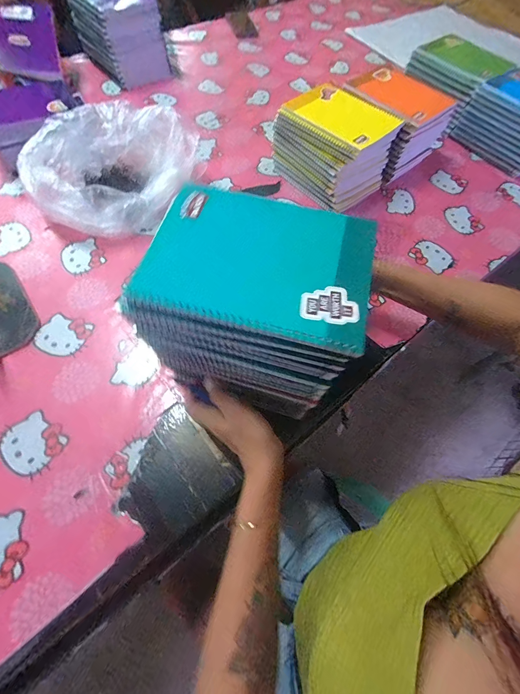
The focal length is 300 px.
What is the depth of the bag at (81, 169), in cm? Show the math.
Edges: (16, 162), (197, 162)
Physical size ≈ 35.1 cm
Apparent size = 197 - 16 = 181 px
Distance = focal length × physical size / apparent size = 300 × 35.1 / 181 = 58.2 cm
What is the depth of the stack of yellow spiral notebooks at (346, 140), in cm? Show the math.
Edges: (274, 120), (382, 175)
Physical size ≈ 25.7 cm
Apparent size = √((382 - 274)² + (175 - 120)²) = 121 px
Distance = focal length × physical size / apparent size = 300 × 25.7 / 121 = 63.7 cm
